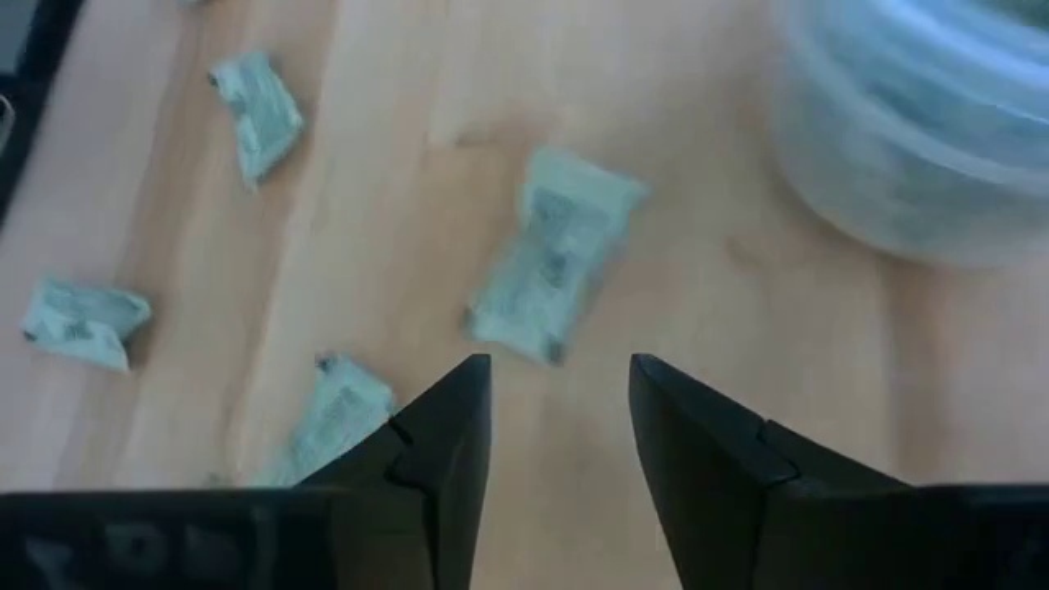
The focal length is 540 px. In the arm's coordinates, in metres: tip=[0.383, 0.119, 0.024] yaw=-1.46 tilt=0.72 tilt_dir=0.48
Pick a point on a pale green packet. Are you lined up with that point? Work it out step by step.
Pale green packet: pixel (82, 320)
Spot straight below the gripper: (601, 400)
Gap right in the image ~ -0.178 m
Gap up in the image ~ 0.031 m
Image right, in the arm's axes = (cos(yaw), sin(yaw)) = (cos(-1.46), sin(-1.46)) = (0.111, -0.994)
Image up, in the arm's axes = (-sin(yaw), cos(yaw)) = (0.994, 0.111)
Move = gap right * image right + gap up * image up = -0.178 * (0.111, -0.994) + 0.031 * (0.994, 0.111) = (0.011, 0.180) m
Target = tip + move = (0.383, 0.119) + (0.011, 0.180) = (0.394, 0.299) m
Length of the move = sqrt(0.011**2 + 0.180**2) = 0.180 m
Lined up (within 0.02 m)? 0.180 >= 0.02, so no
